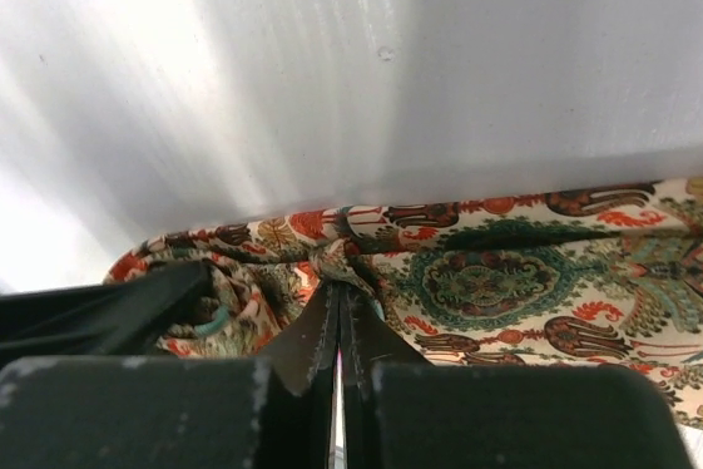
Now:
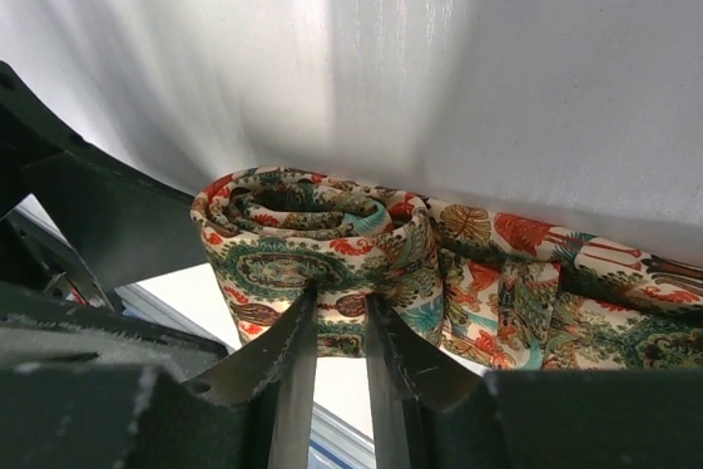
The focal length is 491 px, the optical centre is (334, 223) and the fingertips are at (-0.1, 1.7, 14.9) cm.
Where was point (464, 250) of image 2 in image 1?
[291, 255]
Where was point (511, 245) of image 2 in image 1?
[310, 237]
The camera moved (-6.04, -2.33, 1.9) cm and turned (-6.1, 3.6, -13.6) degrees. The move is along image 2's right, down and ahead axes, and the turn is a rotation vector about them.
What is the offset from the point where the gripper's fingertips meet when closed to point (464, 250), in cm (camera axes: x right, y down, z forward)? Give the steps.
Match in image 1: (291, 255)
Lens distortion: small
Corrected for the turn = (291, 255) rotated by (6.1, -3.6, 13.6) degrees = (260, 188)
Disparity in x = 260 - 464 = -204 px
Pixels from centre = 260 - 334 = -74 px
Depth = (focal length × move right - pixels from centre × move ahead) / disparity = (491 × (-6.04) - (-74) × 1.9) / (-204) = (-2965.64 - (-140.6)) / (-204) = -2825.04 / (-204) = 13.8 cm
Right of the camera = (x - centre x) × depth / focal length = (464 - 334) × 13.8 / 491 = 3.7 cm
Down from the camera = (y - centre y) × depth / focal length = (250 - 223) × 13.8 / 491 = 0.8 cm
From the fingertips = (right, down, depth) - fingertips = (3.7, 0.8, 13.8) - (-0.1, 1.7, 14.9) = (3.8, -0.9, -1.1) cm
Between the fingers? maybe
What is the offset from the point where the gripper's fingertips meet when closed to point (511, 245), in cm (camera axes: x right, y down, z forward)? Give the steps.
Match in image 1: (310, 237)
Lens distortion: small
Corrected for the turn = (310, 237) rotated by (6.1, -3.6, 13.6) degrees = (283, 175)
Disparity in x = 283 - 511 = -228 px
Pixels from centre = 283 - 334 = -51 px
Depth = (focal length × move right - pixels from centre × move ahead) / disparity = (491 × (-6.04) - (-51) × 1.9) / (-228) = (-2965.64 - (-96.9)) / (-228) = -2868.74 / (-228) = 12.6 cm
Right of the camera = (x - centre x) × depth / focal length = (511 - 334) × 12.6 / 491 = 4.5 cm
Down from the camera = (y - centre y) × depth / focal length = (245 - 223) × 12.6 / 491 = 0.6 cm
From the fingertips = (right, down, depth) - fingertips = (4.5, 0.6, 12.6) - (-0.1, 1.7, 14.9) = (4.6, -1.1, -2.3) cm
Between the fingers? no
